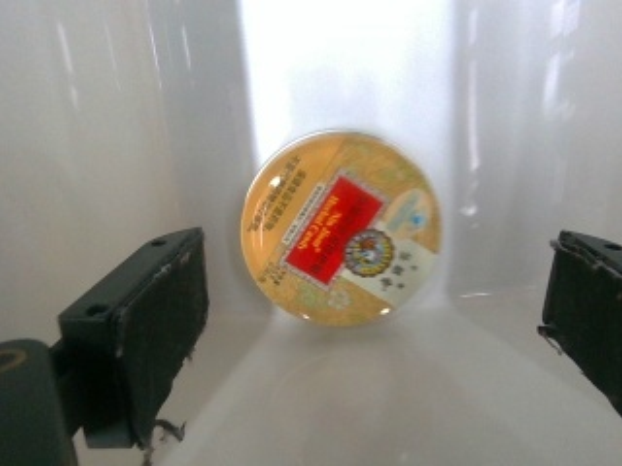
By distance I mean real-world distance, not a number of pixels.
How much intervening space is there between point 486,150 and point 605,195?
0.056 m

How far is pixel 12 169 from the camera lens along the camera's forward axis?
0.553 ft

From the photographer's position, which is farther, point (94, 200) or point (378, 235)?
point (94, 200)

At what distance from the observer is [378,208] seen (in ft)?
0.457

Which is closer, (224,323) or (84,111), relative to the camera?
(84,111)

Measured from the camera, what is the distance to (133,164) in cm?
16.7

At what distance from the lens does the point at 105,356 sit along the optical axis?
0.214 ft

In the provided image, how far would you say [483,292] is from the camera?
0.183 m

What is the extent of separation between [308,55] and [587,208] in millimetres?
130

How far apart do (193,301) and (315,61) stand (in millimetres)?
102

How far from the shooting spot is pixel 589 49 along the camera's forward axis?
0.490ft

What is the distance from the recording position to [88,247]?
17.9cm

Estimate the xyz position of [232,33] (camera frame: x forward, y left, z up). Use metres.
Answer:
(0.150, 0.028, 0.070)

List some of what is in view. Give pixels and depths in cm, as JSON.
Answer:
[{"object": "round tin", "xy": [341, 228], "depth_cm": 14.2}]

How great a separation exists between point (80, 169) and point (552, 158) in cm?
18.6

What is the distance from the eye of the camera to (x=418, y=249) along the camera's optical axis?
0.471ft

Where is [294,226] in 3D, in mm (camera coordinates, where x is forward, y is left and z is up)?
(142, 5, 2)
